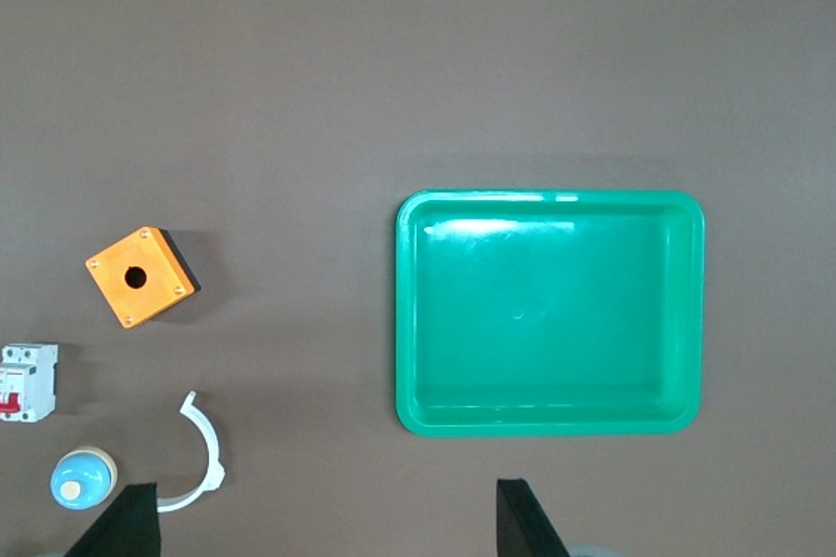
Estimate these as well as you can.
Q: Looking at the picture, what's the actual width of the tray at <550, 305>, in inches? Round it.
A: 13 in
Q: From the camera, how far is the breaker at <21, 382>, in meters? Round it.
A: 0.56 m
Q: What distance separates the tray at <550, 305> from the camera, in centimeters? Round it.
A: 64 cm
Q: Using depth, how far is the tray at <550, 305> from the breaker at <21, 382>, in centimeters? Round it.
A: 55 cm
